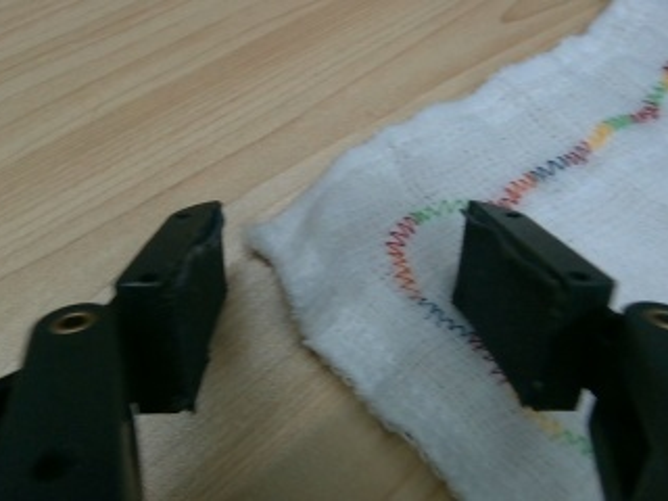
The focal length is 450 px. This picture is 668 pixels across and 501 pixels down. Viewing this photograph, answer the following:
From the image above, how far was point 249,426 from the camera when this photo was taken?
0.301ft

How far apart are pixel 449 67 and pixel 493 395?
0.326ft

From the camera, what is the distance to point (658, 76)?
5.71 inches

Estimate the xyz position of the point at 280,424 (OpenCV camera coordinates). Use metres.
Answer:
(-0.011, 0.036, 0.092)

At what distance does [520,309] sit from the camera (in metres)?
0.07

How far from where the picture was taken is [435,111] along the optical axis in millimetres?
132

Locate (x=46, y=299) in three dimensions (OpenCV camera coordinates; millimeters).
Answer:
(-66, 11, 100)

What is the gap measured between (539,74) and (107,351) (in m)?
0.14

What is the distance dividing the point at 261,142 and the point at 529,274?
0.08 metres

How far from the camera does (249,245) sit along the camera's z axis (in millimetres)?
110

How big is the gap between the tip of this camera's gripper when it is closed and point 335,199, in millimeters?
20

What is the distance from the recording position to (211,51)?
138mm

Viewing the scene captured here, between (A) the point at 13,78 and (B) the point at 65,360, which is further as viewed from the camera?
(A) the point at 13,78

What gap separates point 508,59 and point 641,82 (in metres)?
0.04

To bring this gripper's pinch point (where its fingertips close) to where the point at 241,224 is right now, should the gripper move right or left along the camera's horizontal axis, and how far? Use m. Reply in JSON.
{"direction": "left", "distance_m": 0.028}

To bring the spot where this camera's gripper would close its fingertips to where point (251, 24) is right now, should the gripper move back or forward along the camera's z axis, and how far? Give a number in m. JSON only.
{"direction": "forward", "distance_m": 0.032}

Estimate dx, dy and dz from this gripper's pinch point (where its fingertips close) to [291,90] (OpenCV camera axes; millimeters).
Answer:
(-18, -54, 20)

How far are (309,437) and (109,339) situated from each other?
0.05 metres

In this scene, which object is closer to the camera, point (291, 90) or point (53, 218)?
point (53, 218)

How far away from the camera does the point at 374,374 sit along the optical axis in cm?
9.7

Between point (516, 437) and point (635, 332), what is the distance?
0.04 m

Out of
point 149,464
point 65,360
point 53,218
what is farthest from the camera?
point 53,218

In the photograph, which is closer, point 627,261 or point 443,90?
point 627,261

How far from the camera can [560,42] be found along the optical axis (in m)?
0.15

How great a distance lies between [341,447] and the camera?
3.60 inches

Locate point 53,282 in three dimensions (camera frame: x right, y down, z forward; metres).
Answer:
(-0.066, 0.008, 0.102)

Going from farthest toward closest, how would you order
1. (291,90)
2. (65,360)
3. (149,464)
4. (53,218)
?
(291,90) > (53,218) > (149,464) > (65,360)
